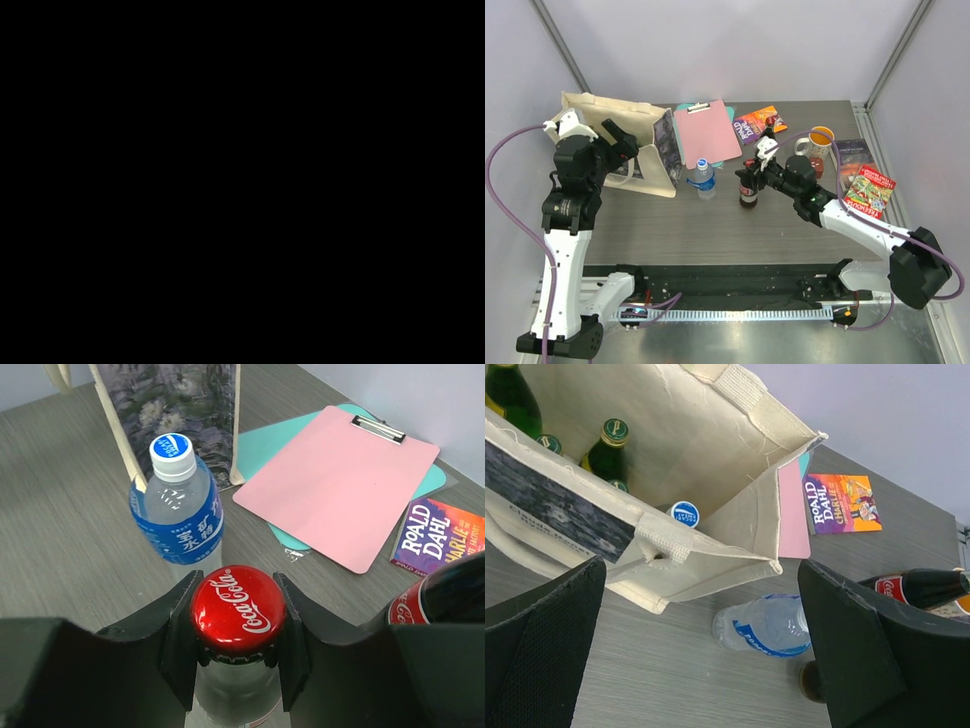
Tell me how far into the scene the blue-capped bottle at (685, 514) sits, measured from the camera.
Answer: Approximately 32.1 cm.
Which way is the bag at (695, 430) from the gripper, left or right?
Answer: Left, as far as I can tell.
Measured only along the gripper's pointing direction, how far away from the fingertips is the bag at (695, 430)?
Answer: Around 20.0 cm forward.
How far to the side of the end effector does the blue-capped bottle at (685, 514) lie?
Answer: My estimate is 2.1 cm left.
